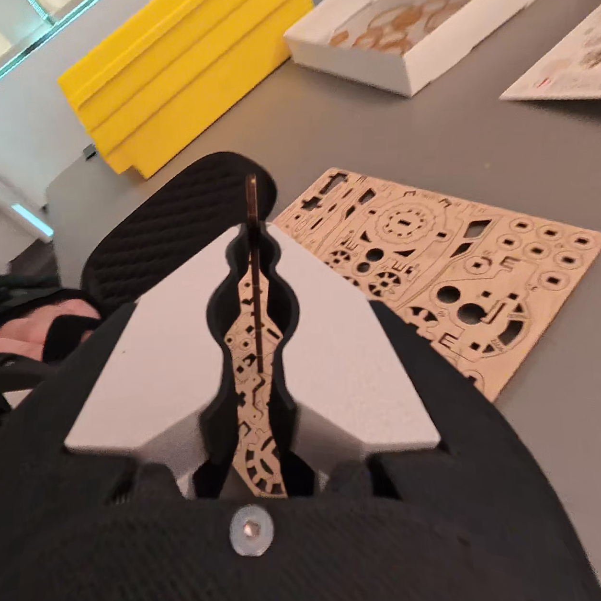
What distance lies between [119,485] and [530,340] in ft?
0.536

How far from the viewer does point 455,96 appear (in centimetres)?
27.2

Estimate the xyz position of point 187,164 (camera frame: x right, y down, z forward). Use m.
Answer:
(-0.124, -0.149, 0.388)

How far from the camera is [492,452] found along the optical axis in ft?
0.230

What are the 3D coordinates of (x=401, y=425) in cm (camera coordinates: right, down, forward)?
(1.7, 2.1, 7.2)

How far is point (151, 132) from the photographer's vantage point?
373 millimetres

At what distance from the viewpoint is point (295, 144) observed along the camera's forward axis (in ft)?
1.054

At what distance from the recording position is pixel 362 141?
0.944 ft

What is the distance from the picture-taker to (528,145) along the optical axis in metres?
0.226

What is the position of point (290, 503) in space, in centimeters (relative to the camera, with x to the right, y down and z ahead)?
(-0.2, 2.7, 5.6)

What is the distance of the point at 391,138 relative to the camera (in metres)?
0.276

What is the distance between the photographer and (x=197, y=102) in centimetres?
38.3

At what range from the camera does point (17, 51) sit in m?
1.926
